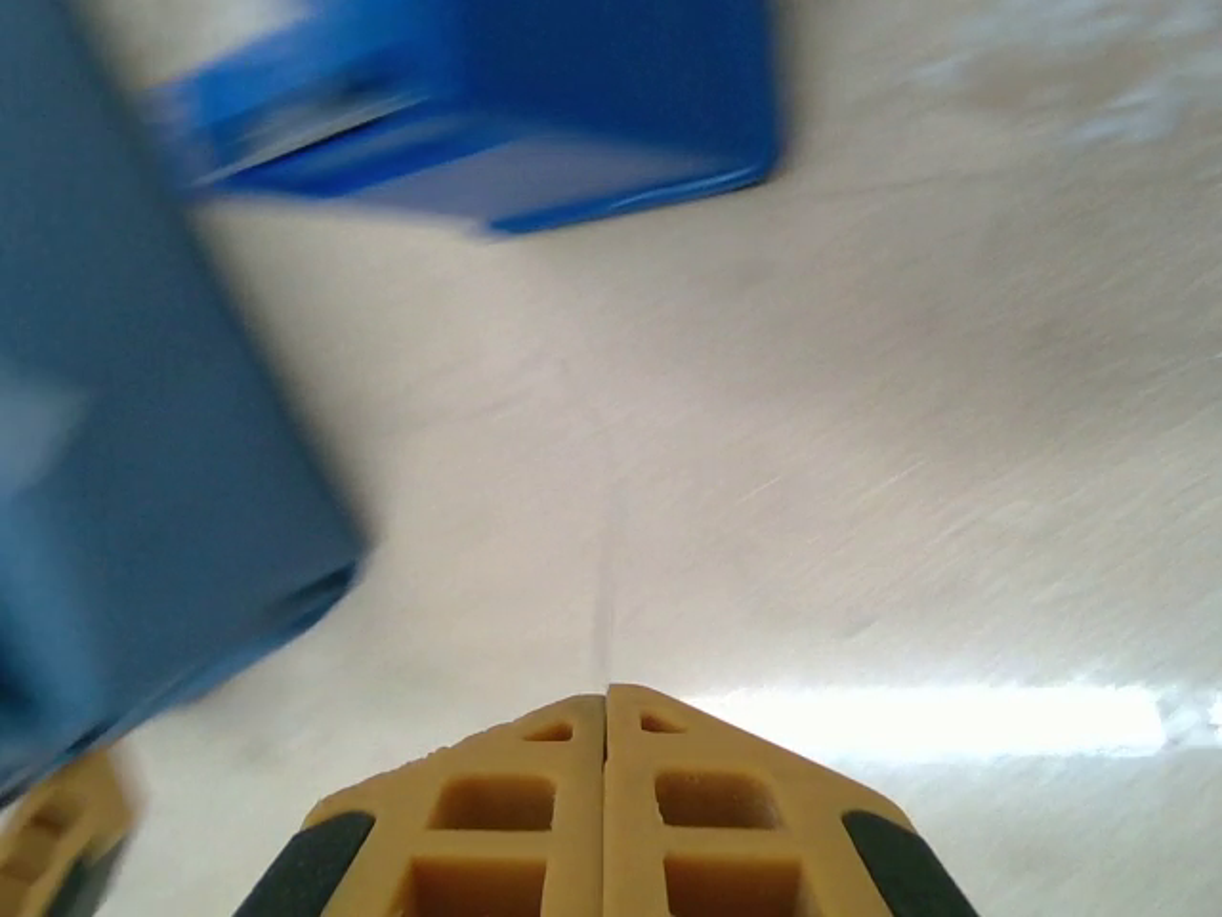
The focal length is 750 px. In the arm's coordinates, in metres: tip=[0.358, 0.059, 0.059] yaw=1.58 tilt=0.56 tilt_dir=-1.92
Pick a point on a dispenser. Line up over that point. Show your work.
Dispenser: at (499, 98)
Going straight down, the gripper lands at: (763, 568)
Gap right in the image ~ -0.007 m
Gap up in the image ~ 0.072 m
Image right, in the arm's axes = (cos(yaw), sin(yaw)) = (cos(1.58), sin(1.58)) = (-0.009, 1.000)
Image up, in the arm's axes = (-sin(yaw), cos(yaw)) = (-1.000, -0.009)
Move = gap right * image right + gap up * image up = -0.007 * (-0.009, 1.000) + 0.072 * (-1.000, -0.009) = (-0.072, -0.008) m
Target = tip + move = (0.358, 0.059) + (-0.072, -0.008) = (0.286, 0.051) m
Length of the move = sqrt((-0.072)**2 + (-0.008)**2) = 0.072 m
Already lined up (within 0.02 m)? 0.072 >= 0.02, so no
